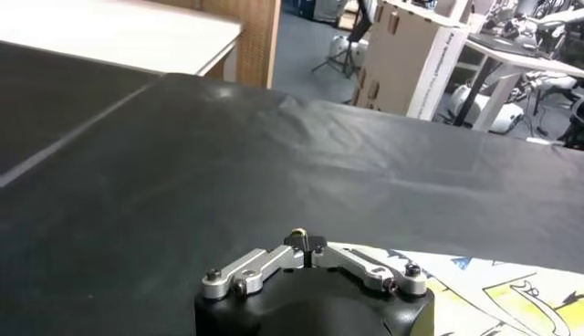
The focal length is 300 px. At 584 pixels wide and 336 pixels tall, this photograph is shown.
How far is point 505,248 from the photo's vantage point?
0.957 ft

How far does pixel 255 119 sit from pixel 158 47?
14.16 inches

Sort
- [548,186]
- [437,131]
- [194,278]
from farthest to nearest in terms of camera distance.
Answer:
[437,131]
[548,186]
[194,278]

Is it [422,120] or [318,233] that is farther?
[422,120]

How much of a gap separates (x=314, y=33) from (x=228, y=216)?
5.03m

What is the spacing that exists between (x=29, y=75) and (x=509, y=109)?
3.11m

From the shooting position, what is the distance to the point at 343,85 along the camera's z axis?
120.08 inches

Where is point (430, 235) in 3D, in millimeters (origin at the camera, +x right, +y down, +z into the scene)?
(134, 64, 291)

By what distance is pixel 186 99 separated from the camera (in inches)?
17.21

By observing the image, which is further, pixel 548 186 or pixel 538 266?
pixel 548 186

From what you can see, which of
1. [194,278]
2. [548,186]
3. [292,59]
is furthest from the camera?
[292,59]

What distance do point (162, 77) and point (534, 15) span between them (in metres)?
2.96

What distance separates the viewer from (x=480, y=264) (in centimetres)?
26.7

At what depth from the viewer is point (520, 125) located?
2.88m

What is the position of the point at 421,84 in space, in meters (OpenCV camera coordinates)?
(0.472, -0.309, 1.093)

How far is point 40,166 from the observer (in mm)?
278

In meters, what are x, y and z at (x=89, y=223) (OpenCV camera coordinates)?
(-0.161, 0.043, 0.237)

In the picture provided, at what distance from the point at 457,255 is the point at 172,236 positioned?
0.825ft

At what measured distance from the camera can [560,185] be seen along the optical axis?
412 mm

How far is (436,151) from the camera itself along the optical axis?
432 millimetres

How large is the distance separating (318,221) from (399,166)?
16.1cm

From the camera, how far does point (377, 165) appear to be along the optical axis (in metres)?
0.38

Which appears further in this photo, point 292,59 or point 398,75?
point 292,59
